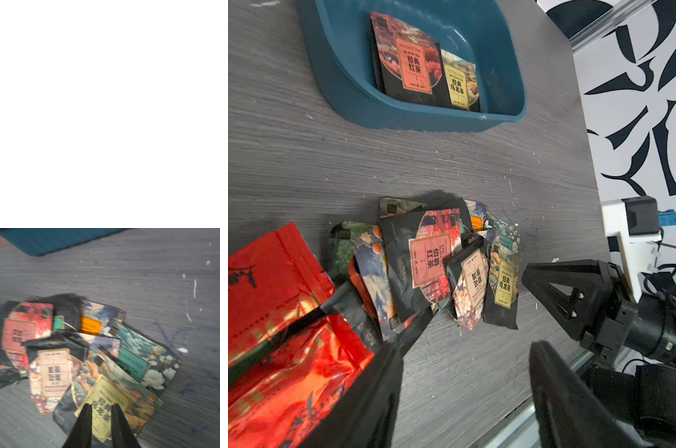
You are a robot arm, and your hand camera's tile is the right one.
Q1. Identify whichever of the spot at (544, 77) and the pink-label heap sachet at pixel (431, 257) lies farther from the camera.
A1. The spot at (544, 77), I'd say.

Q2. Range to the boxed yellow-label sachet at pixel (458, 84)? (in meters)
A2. About 0.322 meters.

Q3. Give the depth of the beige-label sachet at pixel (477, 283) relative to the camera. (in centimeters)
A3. Close to 26.8 centimeters.

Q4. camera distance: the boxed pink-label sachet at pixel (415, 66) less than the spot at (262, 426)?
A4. no

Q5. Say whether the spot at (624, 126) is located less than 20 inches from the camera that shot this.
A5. no

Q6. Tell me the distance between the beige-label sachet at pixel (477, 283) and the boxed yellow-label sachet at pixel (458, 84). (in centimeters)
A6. Roughly 23.8 centimeters.

